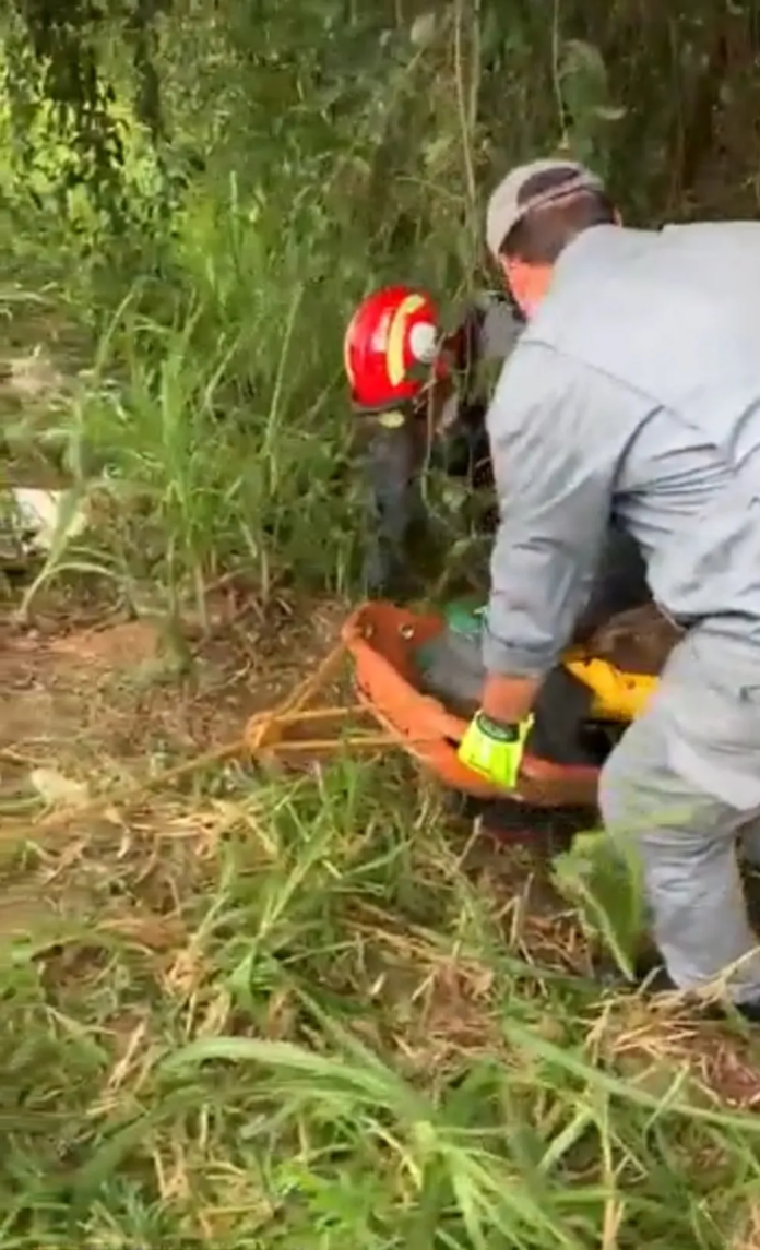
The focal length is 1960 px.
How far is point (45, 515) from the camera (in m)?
3.775
